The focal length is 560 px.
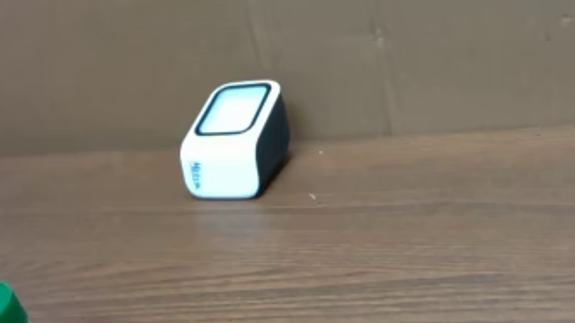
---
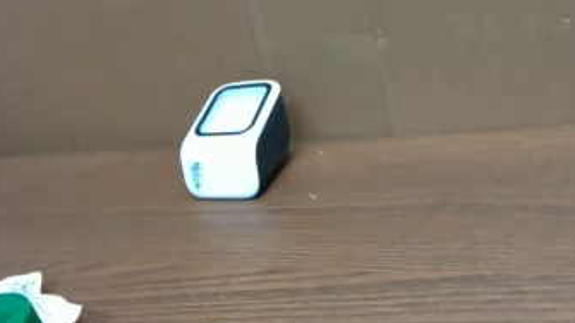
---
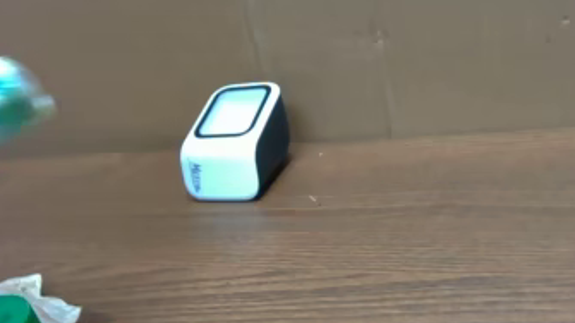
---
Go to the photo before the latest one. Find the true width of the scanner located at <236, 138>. 11.6 cm
